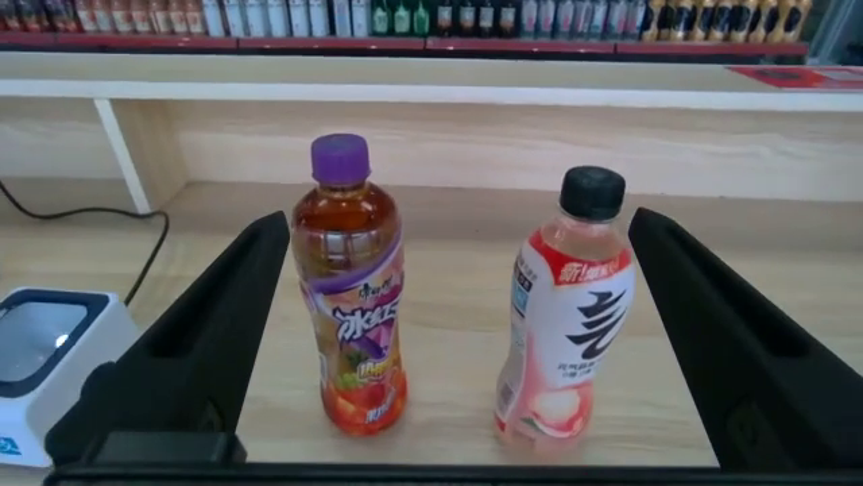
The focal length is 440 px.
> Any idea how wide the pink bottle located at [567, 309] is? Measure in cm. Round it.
6 centimeters
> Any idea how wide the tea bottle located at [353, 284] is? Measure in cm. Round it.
6 centimeters
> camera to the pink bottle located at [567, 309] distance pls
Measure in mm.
233 millimeters
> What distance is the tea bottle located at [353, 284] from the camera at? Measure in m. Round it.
0.23 meters
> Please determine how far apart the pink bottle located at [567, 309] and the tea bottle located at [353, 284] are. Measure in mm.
113 millimeters
